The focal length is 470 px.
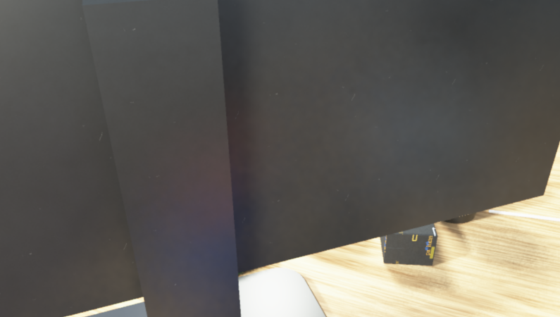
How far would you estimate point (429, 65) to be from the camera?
0.293m

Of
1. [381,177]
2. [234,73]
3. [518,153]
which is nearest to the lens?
[234,73]

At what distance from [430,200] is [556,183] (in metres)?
0.332

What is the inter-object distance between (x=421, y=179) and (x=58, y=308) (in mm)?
249

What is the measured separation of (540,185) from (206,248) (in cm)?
28.1

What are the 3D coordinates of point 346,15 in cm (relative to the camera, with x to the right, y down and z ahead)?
(3.7, -7.8, 25.8)

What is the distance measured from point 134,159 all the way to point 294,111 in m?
0.096

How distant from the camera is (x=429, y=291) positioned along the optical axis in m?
0.431

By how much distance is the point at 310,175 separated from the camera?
0.300 metres

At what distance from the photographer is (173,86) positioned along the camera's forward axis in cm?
21.6

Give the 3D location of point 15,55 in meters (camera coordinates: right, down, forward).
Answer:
(-0.119, -0.046, 0.212)

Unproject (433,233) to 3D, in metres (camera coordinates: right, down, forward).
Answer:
(0.143, 0.070, 0.444)

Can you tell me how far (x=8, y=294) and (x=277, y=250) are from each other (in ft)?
0.528

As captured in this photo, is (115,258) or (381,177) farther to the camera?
(381,177)

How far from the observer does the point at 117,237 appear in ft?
0.896

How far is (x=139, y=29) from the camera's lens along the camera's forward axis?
0.200m

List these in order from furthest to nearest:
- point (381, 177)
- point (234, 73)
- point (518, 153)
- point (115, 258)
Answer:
point (518, 153), point (381, 177), point (115, 258), point (234, 73)

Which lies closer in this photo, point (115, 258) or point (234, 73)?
point (234, 73)

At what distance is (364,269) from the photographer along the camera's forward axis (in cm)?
45.8

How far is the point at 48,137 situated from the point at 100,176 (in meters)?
0.033

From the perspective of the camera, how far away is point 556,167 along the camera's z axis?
0.621 metres

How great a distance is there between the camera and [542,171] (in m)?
0.378
